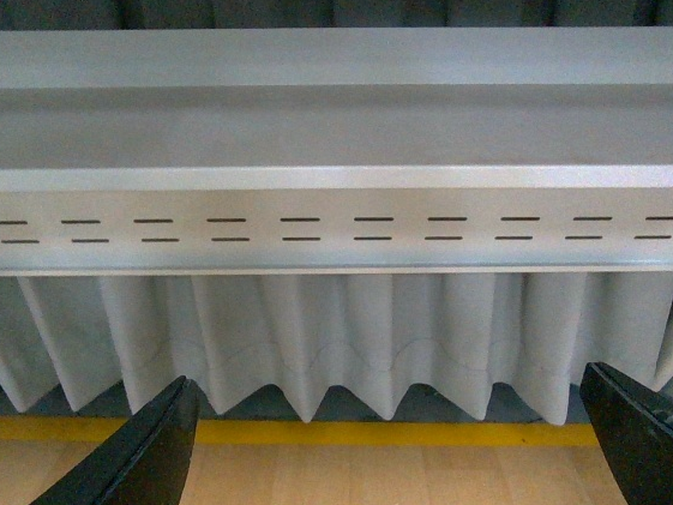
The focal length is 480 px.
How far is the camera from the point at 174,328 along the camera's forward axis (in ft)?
2.45

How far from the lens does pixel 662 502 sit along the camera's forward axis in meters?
0.08

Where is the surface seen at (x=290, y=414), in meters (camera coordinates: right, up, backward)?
(-0.080, -0.287, -0.833)

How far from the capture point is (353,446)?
0.79 metres

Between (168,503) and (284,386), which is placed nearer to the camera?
(168,503)

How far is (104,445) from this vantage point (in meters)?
0.07

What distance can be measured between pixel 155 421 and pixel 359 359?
0.68 meters

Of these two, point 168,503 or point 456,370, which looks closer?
point 168,503

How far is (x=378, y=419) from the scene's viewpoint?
32.90 inches

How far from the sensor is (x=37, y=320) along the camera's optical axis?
708 millimetres

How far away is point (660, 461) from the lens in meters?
0.08

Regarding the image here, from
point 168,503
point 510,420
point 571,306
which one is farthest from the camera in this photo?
point 510,420

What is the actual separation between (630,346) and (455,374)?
0.26 metres

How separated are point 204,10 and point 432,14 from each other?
27.6 cm

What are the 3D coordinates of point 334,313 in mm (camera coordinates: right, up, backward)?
(-4, -95, -734)

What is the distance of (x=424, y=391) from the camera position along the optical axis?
84.3 centimetres

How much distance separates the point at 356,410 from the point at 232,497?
0.826ft

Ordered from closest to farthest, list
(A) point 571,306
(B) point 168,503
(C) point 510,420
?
(B) point 168,503
(A) point 571,306
(C) point 510,420

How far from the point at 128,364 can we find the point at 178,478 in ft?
2.27

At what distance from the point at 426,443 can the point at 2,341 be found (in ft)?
2.29

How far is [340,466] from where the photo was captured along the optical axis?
29.79 inches

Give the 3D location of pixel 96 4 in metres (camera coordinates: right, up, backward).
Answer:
(-0.282, 0.291, -0.564)

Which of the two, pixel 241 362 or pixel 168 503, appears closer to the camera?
pixel 168 503
